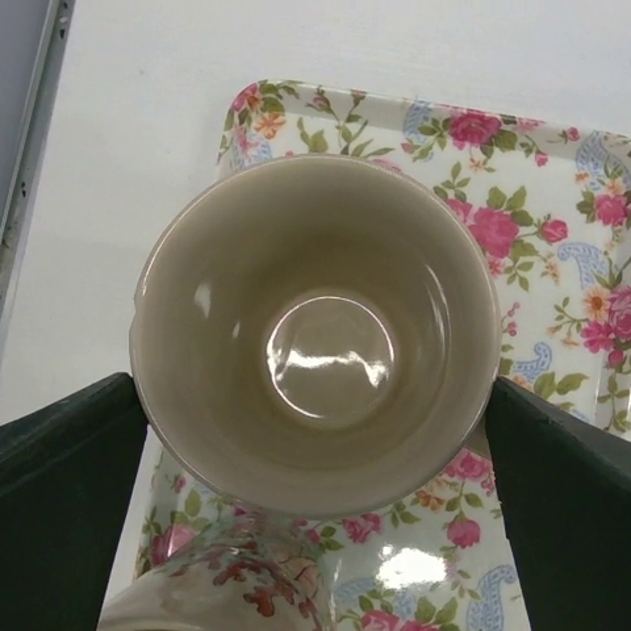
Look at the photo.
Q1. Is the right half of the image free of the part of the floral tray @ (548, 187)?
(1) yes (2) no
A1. 2

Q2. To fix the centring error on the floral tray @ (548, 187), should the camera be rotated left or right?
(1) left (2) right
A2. 2

